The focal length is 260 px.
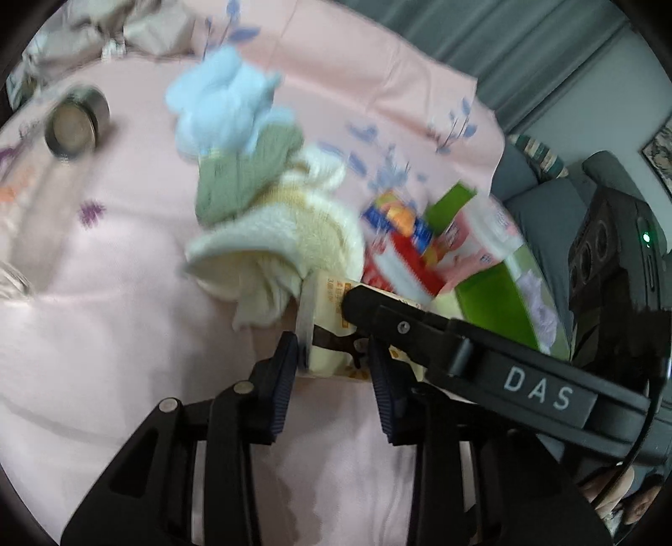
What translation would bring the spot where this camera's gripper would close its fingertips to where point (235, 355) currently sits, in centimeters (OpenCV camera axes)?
(-5.8, 1.1, 0.4)

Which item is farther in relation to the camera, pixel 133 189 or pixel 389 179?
pixel 389 179

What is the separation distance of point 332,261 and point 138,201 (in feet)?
0.492

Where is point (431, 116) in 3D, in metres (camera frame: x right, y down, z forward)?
(0.228, -0.383, 0.507)

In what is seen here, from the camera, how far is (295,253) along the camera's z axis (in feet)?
0.425

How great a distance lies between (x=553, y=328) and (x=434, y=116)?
52.6 centimetres

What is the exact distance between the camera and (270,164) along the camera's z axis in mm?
124

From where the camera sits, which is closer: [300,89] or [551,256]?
[300,89]

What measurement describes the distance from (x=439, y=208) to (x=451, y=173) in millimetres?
310

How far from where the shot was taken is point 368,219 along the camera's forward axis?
0.836 ft

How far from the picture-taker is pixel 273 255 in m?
0.126

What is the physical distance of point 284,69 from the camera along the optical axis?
377 mm

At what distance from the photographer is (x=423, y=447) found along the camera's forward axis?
53mm

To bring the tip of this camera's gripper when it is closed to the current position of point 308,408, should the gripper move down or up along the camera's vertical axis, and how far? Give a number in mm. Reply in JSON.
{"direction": "down", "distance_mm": 45}

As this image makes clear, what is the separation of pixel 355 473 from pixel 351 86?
1.995ft

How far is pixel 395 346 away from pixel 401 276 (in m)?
0.107

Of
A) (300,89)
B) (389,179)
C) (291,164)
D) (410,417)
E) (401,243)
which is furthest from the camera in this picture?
(300,89)

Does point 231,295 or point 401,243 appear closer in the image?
point 231,295

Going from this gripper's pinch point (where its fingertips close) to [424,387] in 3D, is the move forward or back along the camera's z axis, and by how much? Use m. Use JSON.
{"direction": "back", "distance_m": 0.054}

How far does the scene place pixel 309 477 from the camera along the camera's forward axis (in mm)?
114

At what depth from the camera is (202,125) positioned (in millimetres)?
152

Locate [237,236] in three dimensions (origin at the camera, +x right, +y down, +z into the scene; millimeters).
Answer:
(-47, -18, 115)

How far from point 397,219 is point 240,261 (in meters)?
0.168

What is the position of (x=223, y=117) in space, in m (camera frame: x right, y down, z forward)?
(-0.087, -0.121, 0.156)

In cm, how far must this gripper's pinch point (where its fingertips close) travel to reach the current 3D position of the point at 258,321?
5.0

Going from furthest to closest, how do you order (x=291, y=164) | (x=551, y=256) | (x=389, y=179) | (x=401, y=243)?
(x=551, y=256)
(x=389, y=179)
(x=401, y=243)
(x=291, y=164)

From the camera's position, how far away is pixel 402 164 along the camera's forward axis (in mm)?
388
